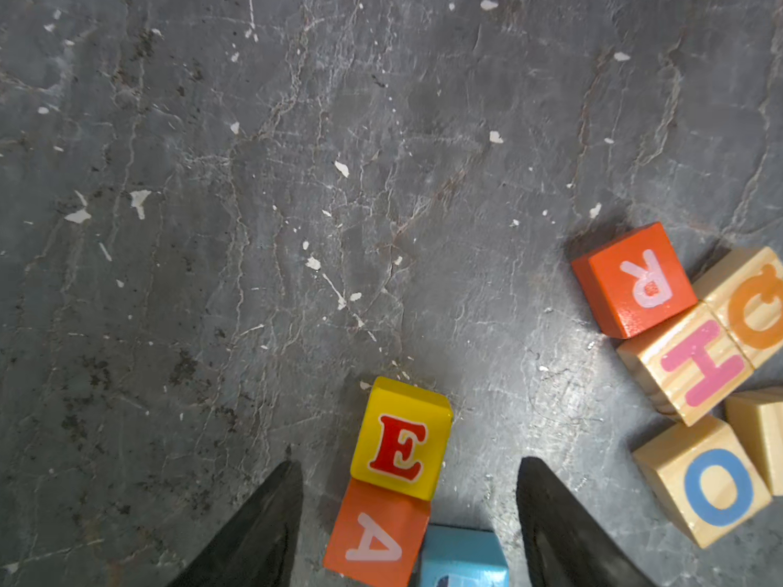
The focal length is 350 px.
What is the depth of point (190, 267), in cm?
13.4
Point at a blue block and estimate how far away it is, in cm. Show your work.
Pixel: (464, 566)
Endpoints: (420, 569), (508, 576)
Apparent span = √((508 - 420)² + (576 - 569)²) = 88 px
Real span ≈ 2.9 cm
Distance = focal length · real span / apparent span = 350 · 2.9 / 88 = 11.5 cm
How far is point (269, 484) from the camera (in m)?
0.082
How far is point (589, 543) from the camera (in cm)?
6.5
